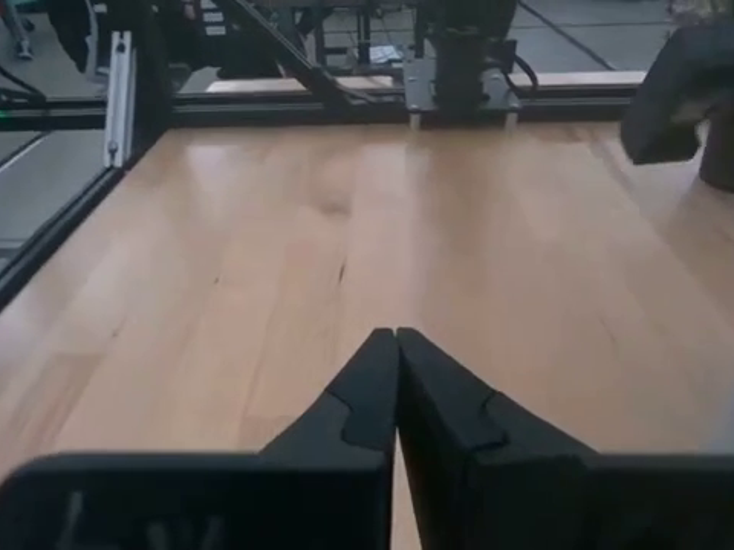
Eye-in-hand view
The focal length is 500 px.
Operator: How do point (591,205) and point (246,43) compare, which is closer to the camera?
Robot: Point (591,205).
Operator: Point (141,517) — depth?
Robot: Approx. 33 mm.
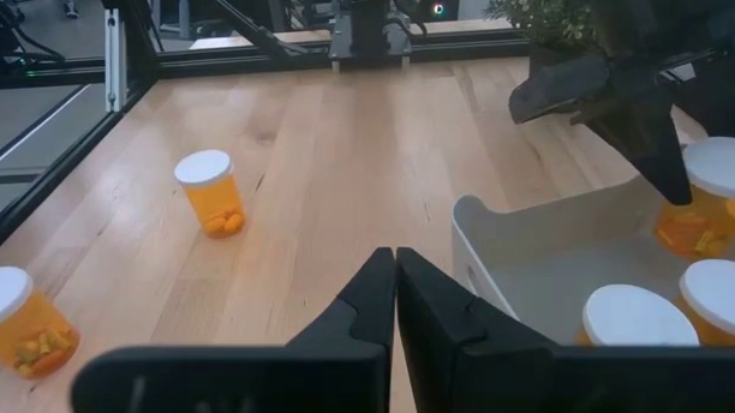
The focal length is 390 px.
Operator: How do point (302,263) and point (258,340) compare, which is closer to the camera?
Robot: Point (258,340).
Operator: Point (448,371) — depth?
Robot: Approx. 67 mm.
